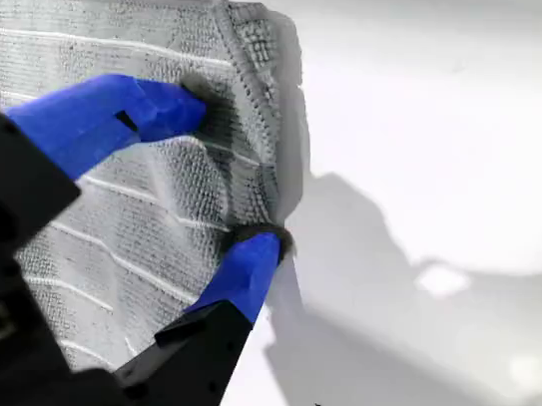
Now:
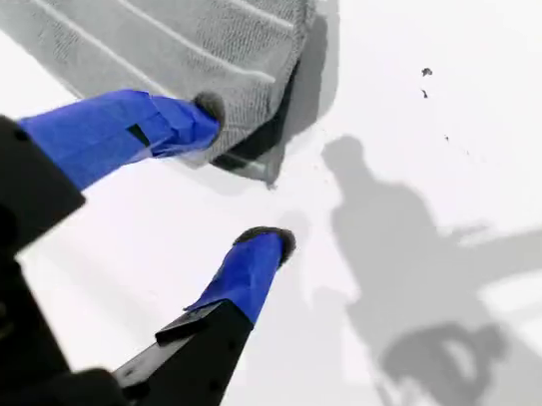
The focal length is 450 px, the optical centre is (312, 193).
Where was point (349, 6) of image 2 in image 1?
out of view
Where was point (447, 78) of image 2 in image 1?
out of view
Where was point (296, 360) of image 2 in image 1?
out of view
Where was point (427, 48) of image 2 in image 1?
out of view
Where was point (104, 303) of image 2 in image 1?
out of view
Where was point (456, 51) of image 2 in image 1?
out of view
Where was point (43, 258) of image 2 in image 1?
out of view
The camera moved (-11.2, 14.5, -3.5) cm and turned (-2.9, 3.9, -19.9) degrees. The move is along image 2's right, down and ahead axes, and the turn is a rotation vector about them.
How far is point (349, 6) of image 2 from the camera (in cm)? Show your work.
In image 1: out of view, so can't triangulate
Estimated depth ≈ 18.9 cm
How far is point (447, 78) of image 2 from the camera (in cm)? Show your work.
In image 1: out of view, so can't triangulate
Estimated depth ≈ 18.2 cm
